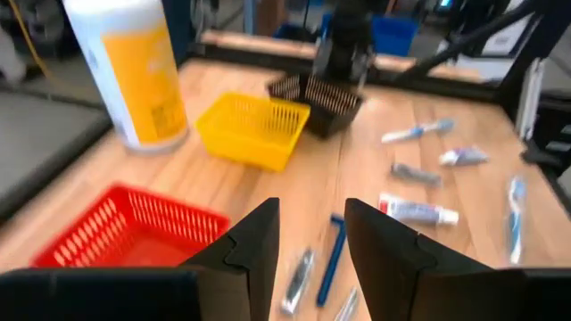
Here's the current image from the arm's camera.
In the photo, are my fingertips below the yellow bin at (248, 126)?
yes
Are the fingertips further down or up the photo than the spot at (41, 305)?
up
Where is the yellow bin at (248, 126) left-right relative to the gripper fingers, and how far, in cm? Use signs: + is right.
-8.1
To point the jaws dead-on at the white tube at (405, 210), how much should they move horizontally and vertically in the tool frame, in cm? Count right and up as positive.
[14.4, -13.3]
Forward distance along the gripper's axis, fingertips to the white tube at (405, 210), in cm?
23.9
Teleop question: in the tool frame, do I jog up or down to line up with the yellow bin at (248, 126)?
down
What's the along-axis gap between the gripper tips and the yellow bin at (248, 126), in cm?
40.4
